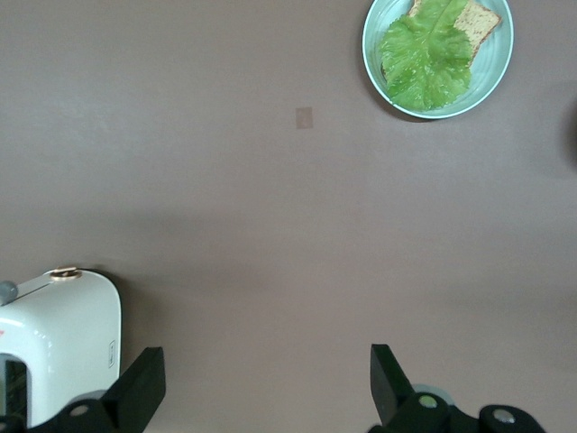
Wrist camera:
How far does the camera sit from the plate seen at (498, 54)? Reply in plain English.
The camera is 471 mm from the plate seen at (498, 54).
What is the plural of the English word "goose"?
geese
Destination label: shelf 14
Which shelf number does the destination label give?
shelf 14
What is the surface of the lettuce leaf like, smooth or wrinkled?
wrinkled
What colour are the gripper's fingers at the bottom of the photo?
black
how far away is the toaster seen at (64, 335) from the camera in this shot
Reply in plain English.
The depth is 417 mm.
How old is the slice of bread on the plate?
The photo can't tell me how old the bread is.
